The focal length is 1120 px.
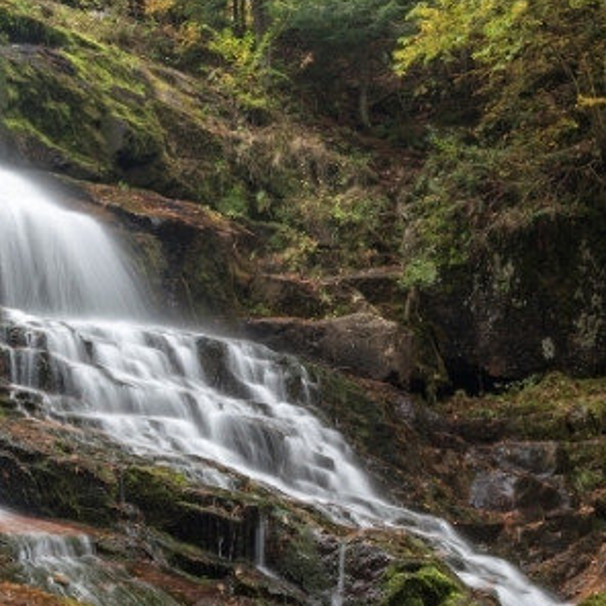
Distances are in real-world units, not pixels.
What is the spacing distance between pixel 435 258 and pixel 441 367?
6.73 ft

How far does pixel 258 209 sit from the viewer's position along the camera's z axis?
69.3 ft

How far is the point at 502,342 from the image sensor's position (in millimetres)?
18032

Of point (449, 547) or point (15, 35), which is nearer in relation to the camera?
point (449, 547)

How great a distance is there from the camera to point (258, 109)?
23358 millimetres

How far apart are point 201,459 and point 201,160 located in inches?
405

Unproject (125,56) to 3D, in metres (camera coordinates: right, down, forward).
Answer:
(-3.53, -4.90, 23.00)

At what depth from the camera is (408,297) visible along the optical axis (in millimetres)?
18326

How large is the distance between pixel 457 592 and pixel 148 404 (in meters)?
4.88

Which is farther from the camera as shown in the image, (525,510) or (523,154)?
(523,154)

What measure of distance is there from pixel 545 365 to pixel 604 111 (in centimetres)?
453

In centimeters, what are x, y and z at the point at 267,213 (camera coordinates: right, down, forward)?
(-66, -165, 2115)

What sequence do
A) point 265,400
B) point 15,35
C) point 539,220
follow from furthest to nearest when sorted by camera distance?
point 15,35 > point 539,220 > point 265,400

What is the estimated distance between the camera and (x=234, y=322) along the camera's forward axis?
17858 millimetres

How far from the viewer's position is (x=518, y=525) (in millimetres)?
13979

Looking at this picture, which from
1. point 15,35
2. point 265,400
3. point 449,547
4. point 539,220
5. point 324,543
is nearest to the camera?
point 324,543

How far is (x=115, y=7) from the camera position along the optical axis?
2759 cm

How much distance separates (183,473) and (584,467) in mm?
6154

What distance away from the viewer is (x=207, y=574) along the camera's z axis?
9983 millimetres

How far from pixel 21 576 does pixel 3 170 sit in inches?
472

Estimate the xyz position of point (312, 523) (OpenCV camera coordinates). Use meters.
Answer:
(0.09, 2.20, 11.03)

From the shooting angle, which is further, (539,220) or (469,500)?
(539,220)

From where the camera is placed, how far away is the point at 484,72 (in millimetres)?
20396
